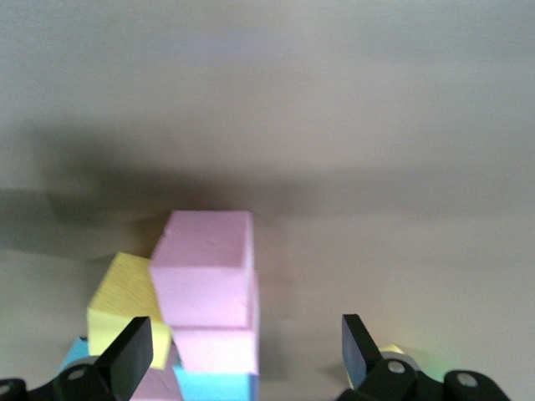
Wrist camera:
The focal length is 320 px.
**Would the pink block seen at [205, 271] remain out ahead of the end effector after it moves 20mm forward? (yes/no)**
yes

**Project the fingertip-to-yellow block seen at [121, 305] vector onto the approach axis: how long is it (mm)? Digits only.**
68

**To aim straight at the pink block seen at [205, 271], how far up or down in the gripper frame should the gripper travel (mm)? Digits only. Positive means up.**
12

**How far is the pink block seen at [205, 271] laterally from where the fingertips are (mm)? Digits only. Use signs: + is left.**
29

**What side-to-side motion aligns the claw with the yellow block seen at [121, 305] (mm)? Digits only. Positive means left.**
96

